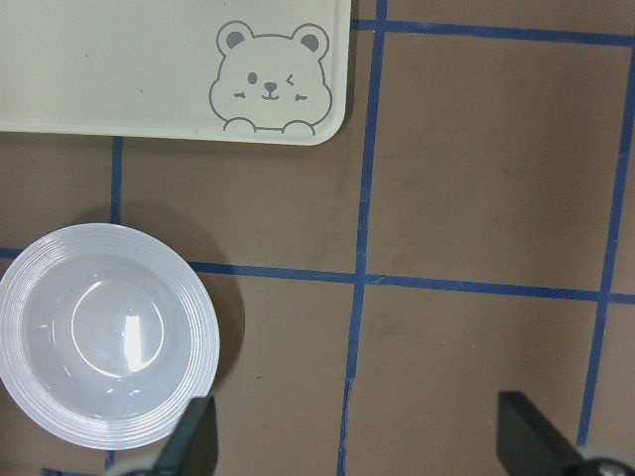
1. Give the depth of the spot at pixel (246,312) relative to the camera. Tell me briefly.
Somewhere near 459 mm.
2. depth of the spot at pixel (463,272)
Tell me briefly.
Maybe 447 mm.
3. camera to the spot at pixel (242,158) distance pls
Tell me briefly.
The depth is 442 mm.
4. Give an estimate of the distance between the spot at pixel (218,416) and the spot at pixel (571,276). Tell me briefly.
Around 380 mm.
